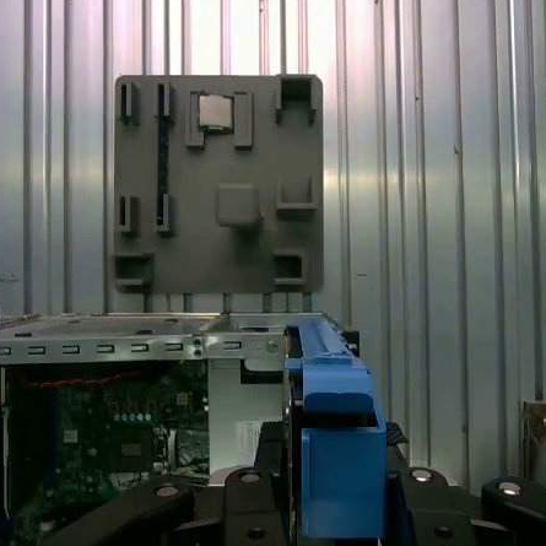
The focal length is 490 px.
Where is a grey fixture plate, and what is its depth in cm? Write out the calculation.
Location: (220, 152)
Opposite edges: (217, 76), (217, 292)
Apparent span = 292 - 76 = 216 px
True span ≈ 21.7 cm
Distance = focal length · true span / apparent span = 490 · 21.7 / 216 = 49.2 cm
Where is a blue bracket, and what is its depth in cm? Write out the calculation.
Location: (342, 459)
Opposite edges: (302, 432), (384, 425)
Apparent span = √((384 - 302)² + (432 - 425)²) = 82 px
True span ≈ 2.1 cm
Distance = focal length · true span / apparent span = 490 · 2.1 / 82 = 12.5 cm
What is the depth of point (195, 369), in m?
0.468
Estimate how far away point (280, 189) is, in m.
0.462
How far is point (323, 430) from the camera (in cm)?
11.9
